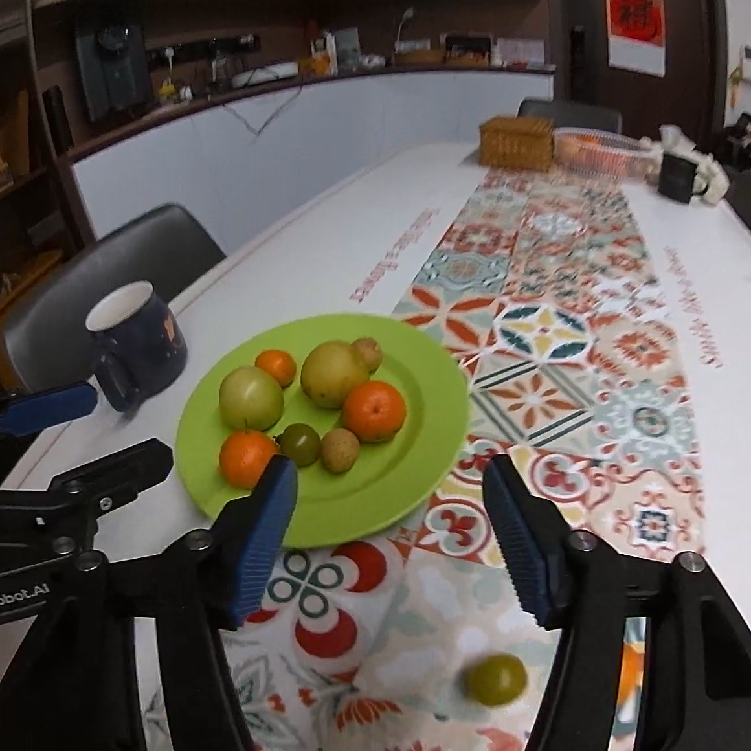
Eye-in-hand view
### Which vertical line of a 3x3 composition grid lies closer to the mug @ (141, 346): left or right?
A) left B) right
A

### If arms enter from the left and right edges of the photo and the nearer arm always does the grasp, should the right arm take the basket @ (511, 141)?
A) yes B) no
A

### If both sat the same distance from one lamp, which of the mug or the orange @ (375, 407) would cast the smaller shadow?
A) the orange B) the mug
A

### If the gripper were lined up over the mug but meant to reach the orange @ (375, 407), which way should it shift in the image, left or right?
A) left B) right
B

